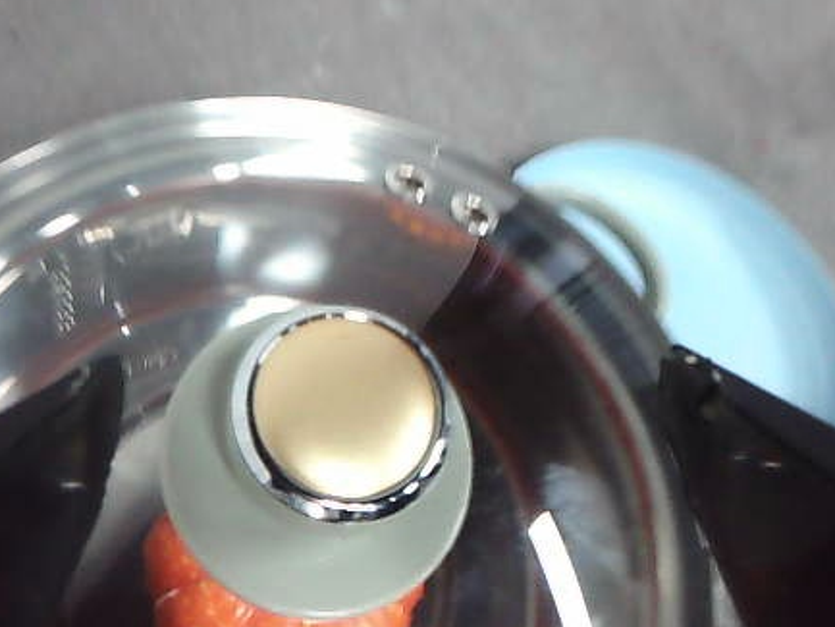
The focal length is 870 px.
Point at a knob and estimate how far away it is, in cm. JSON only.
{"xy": [342, 411], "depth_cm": 18.0}
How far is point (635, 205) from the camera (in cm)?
48.7
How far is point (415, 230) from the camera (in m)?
0.29
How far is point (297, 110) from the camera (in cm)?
29.1
